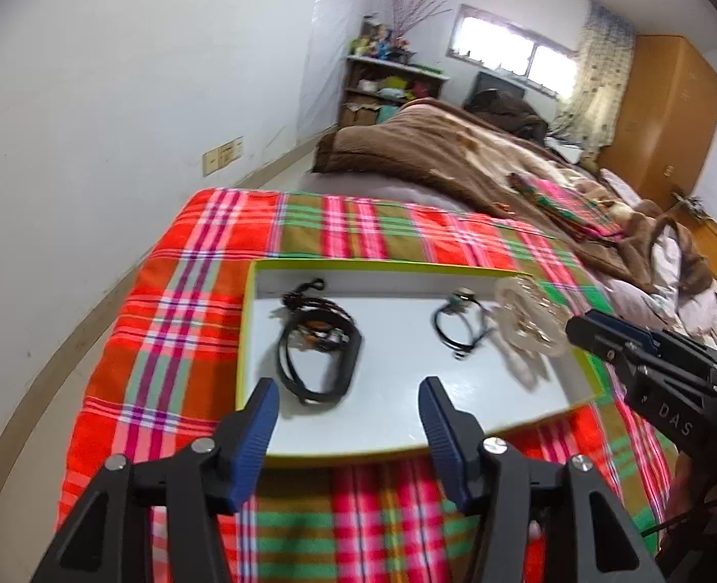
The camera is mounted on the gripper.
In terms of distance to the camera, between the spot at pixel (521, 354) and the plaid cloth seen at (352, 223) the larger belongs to the plaid cloth seen at (352, 223).
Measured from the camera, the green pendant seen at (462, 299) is 0.27 meters away.
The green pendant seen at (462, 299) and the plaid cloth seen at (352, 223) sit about 0.15 meters from each other.
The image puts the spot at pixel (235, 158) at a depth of 1.12 meters.
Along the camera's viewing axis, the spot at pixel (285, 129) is 1.42 meters out.
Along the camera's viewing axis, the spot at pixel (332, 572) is 0.12 meters out.
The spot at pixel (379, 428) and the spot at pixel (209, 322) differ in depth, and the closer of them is the spot at pixel (379, 428).
